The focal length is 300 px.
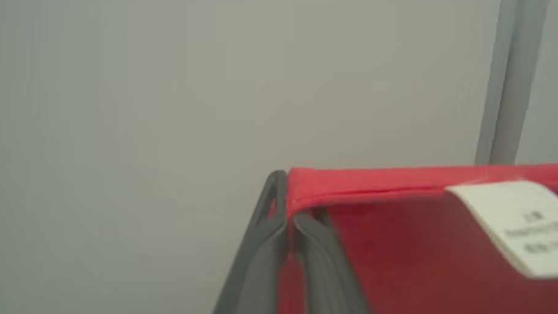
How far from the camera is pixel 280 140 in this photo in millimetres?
381

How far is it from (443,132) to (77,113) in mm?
463

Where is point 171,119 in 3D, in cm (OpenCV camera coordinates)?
(-12.3, -4.3, 35.1)

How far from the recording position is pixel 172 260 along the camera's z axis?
0.406 m

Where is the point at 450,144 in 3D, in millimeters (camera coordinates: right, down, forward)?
(252, -19, 425)

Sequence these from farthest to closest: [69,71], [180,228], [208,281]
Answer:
[208,281] > [180,228] > [69,71]

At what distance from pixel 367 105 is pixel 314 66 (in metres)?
0.087

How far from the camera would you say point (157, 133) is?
13.91 inches

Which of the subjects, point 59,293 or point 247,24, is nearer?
point 247,24

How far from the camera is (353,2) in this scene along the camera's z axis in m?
0.342

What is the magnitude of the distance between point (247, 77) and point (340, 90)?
116 millimetres

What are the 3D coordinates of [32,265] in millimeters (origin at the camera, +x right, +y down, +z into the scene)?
(-307, 135, 375)

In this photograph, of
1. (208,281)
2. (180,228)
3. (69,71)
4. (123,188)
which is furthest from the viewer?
(208,281)

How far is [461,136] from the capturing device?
0.426 meters

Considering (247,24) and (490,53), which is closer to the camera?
(247,24)

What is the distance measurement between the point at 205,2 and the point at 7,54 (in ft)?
0.672

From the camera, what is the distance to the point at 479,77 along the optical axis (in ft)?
1.317

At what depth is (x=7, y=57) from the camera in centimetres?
30.2

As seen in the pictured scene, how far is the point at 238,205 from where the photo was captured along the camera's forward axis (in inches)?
15.71

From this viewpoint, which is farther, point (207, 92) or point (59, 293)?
point (59, 293)

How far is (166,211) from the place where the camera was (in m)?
0.385

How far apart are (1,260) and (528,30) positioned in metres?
0.747

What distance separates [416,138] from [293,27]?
0.742 feet
